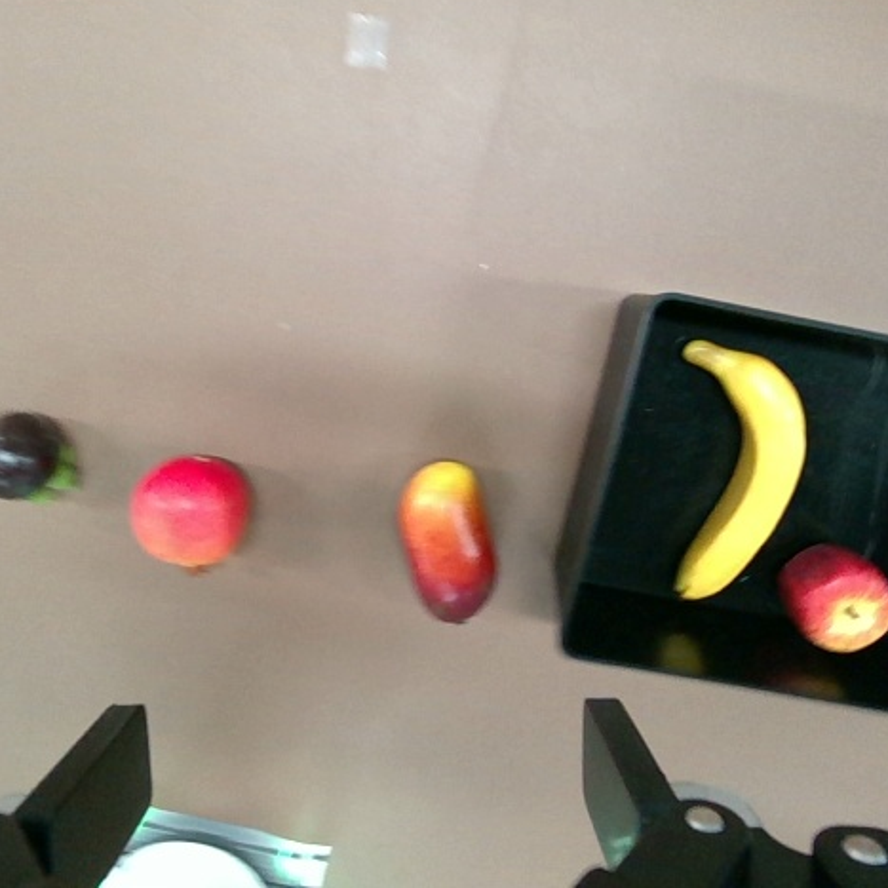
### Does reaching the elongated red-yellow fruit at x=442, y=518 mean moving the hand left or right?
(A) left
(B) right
B

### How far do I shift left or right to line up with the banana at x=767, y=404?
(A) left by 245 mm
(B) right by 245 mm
B

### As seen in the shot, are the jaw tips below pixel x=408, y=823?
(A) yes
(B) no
B

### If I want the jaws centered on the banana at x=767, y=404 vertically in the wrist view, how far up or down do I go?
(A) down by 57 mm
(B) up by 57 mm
B

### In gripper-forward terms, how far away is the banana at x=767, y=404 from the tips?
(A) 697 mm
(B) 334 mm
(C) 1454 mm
B

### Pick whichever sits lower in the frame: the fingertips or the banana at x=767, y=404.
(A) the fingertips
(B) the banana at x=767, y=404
A

